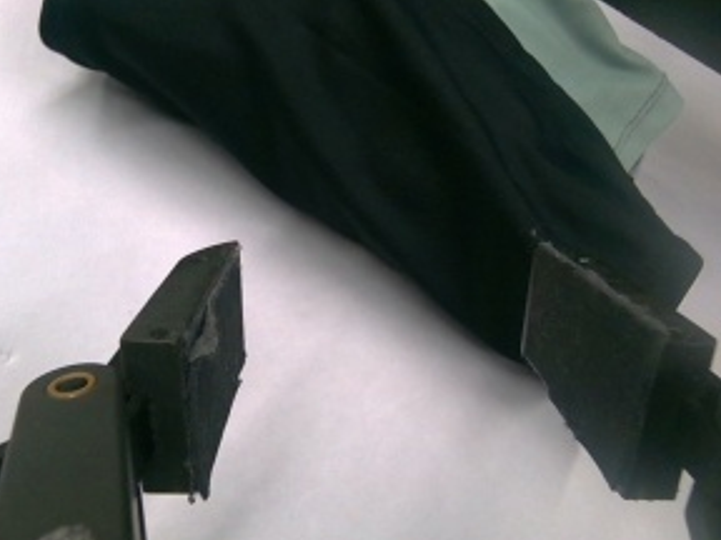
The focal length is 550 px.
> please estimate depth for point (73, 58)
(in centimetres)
Point (73, 58) sits about 18.5 centimetres away.
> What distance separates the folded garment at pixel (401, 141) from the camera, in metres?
0.183 metres from the camera.
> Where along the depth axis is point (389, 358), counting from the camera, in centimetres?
It's about 18.9 centimetres away.
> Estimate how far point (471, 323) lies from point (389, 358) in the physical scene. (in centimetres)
Estimated: 3.2 centimetres.
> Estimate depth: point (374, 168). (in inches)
Maybe 7.3 inches.
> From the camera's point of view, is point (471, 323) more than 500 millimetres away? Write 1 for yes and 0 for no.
0
